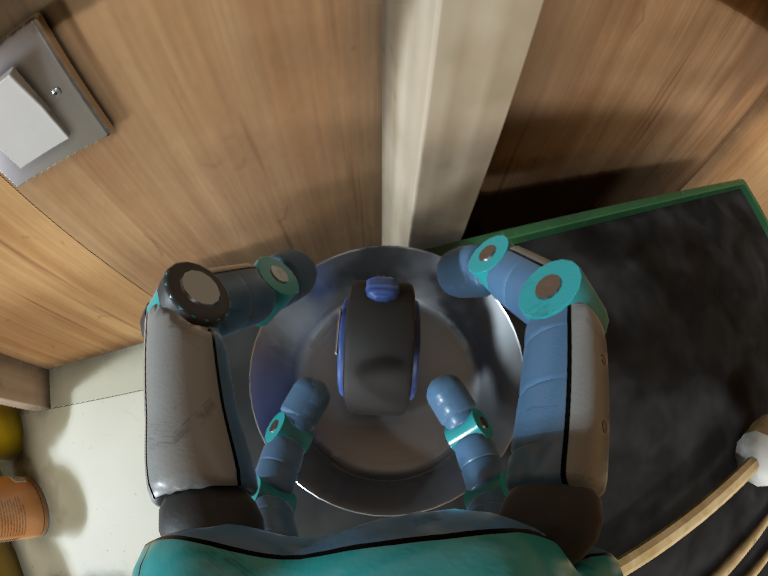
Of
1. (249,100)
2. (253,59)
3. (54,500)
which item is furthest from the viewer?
(54,500)

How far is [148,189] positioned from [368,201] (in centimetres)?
17.8

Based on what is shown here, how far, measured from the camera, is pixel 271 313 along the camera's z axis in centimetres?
9.0

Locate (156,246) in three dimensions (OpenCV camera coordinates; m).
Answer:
(-0.193, -0.035, 0.263)

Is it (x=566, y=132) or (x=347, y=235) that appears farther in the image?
(x=347, y=235)

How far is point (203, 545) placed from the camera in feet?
0.096

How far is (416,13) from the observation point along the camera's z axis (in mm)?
110

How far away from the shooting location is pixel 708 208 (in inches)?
11.09

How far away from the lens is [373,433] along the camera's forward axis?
206 millimetres

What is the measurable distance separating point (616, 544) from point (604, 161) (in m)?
0.372

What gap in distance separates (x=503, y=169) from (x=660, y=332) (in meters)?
0.201

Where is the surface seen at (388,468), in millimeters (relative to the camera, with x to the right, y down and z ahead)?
(3, 107, 197)

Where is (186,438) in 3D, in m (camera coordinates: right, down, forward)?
(-0.027, 0.021, 0.042)

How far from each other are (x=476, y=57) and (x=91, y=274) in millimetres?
347

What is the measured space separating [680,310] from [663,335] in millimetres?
36

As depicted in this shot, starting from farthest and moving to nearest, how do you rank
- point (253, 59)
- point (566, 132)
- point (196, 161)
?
1. point (566, 132)
2. point (196, 161)
3. point (253, 59)

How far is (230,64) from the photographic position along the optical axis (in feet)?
0.493

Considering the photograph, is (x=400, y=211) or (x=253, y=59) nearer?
(x=253, y=59)

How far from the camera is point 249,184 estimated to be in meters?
0.240

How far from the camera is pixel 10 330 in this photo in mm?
274

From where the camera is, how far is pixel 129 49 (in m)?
0.117

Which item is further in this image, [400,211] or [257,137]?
[400,211]

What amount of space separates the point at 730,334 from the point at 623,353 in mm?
150
